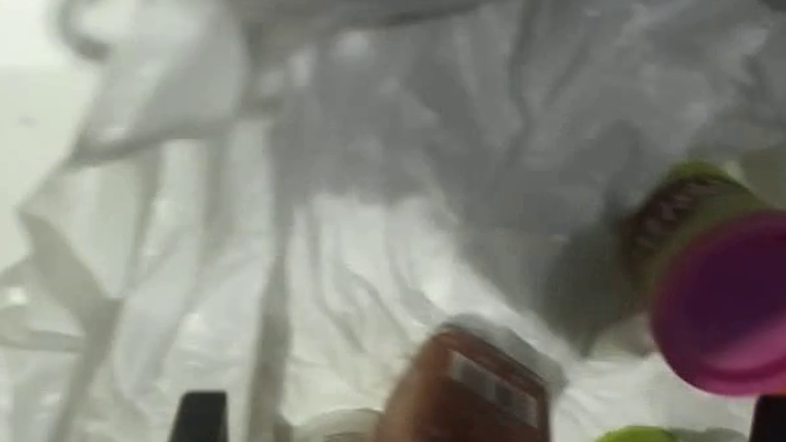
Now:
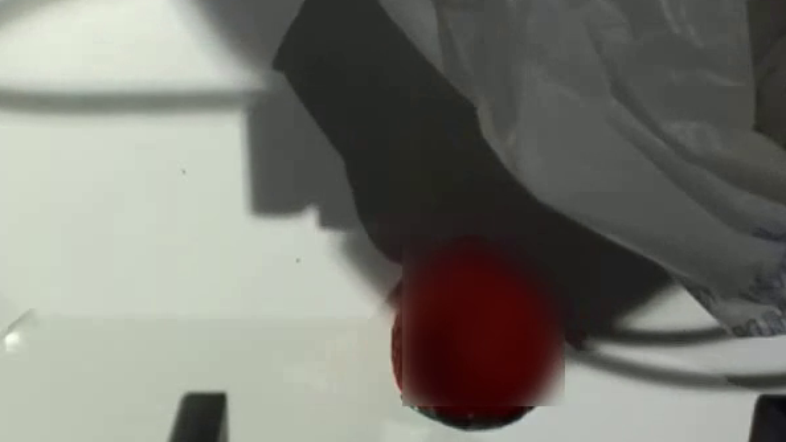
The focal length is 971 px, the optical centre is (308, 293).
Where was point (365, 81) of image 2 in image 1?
hidden
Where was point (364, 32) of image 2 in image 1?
hidden
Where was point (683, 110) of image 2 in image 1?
out of view
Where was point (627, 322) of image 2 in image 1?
out of view
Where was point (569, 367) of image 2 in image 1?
out of view
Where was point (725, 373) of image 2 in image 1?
out of view
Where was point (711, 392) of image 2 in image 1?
out of view
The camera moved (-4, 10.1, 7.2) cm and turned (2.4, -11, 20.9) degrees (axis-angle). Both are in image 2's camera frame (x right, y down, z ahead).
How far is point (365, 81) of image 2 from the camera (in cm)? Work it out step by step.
Same point in image 1: hidden, so can't triangulate
Depth ≈ 25.1 cm
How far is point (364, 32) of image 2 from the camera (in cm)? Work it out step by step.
Same point in image 1: hidden, so can't triangulate
Depth ≈ 24.5 cm
